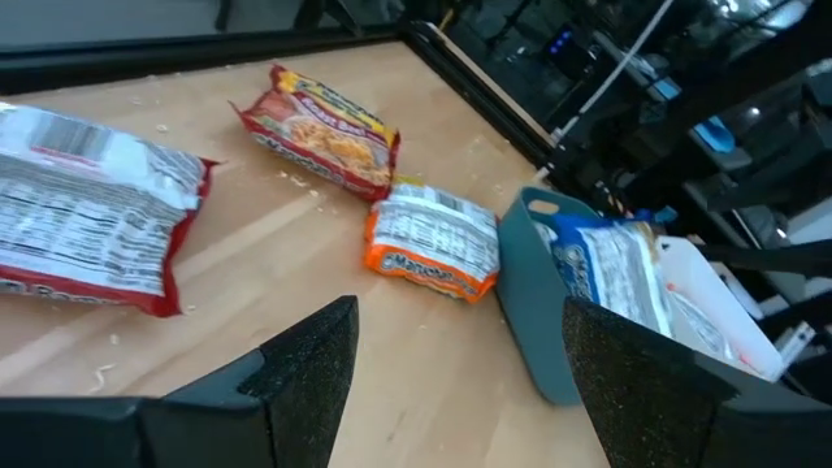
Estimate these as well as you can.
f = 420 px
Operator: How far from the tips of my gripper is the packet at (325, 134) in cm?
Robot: 28.6
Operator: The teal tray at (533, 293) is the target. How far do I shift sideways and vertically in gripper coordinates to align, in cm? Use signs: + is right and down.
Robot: [9.0, 11.9]
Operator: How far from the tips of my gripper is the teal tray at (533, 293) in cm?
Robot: 28.2
